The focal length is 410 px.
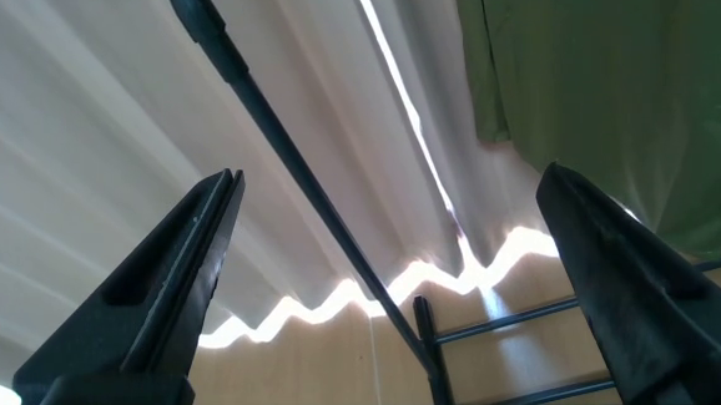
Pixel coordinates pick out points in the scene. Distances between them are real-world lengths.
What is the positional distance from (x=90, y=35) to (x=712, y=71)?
2.322ft

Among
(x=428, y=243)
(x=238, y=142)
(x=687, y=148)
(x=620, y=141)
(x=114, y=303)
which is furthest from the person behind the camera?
(x=428, y=243)

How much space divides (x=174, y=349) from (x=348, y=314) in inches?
39.01

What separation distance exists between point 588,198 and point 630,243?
0.023 meters

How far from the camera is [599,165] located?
1.636 feet

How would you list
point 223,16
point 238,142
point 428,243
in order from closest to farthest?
point 223,16
point 238,142
point 428,243

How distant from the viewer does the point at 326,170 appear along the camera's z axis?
31.06 inches

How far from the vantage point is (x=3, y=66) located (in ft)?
2.006

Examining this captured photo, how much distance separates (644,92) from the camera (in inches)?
14.98

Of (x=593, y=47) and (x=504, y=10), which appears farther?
(x=504, y=10)

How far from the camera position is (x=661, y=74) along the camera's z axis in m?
0.354

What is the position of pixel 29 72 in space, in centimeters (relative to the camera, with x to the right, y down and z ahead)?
(-51.0, -20.0, 61.8)

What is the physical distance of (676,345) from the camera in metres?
0.093

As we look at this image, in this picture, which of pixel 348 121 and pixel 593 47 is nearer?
pixel 593 47

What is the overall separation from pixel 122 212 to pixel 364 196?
0.496 metres

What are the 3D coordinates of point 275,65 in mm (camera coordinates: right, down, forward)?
(-137, -219, 646)

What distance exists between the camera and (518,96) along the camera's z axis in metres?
0.564

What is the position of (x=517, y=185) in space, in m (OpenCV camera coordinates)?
(0.326, -0.037, 0.857)

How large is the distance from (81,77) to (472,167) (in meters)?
0.678

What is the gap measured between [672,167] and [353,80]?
0.444 meters

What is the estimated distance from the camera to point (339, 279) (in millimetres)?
1082

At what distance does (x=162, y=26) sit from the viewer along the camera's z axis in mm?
589

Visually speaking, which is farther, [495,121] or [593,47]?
[495,121]
